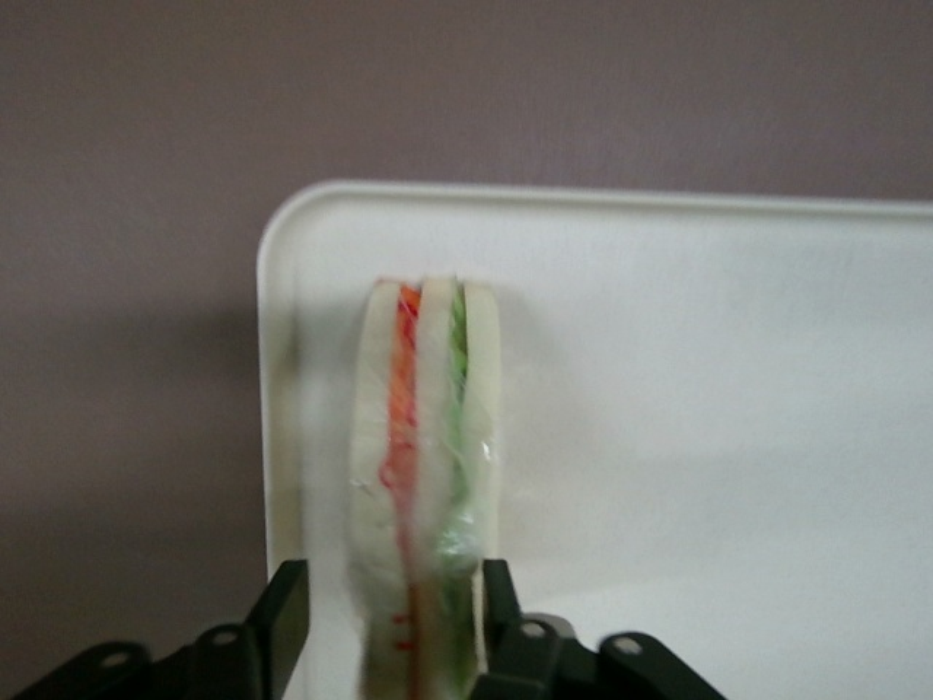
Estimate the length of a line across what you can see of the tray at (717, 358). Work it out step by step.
Physical size ≈ 20.1 cm
Opposite edges: (595, 193), (595, 640)
Size in pixels = 640 − 193 = 447 px
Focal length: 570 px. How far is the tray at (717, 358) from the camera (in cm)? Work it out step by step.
Depth = focal length × physical size / size in pixels = 570 × 20.1 / 447 = 25.6 cm
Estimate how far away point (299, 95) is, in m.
0.220
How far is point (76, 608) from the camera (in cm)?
25.5
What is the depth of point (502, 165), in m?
0.225
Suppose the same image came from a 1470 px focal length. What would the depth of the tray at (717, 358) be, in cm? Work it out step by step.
Depth = focal length × physical size / size in pixels = 1470 × 20.1 / 447 = 66.1 cm
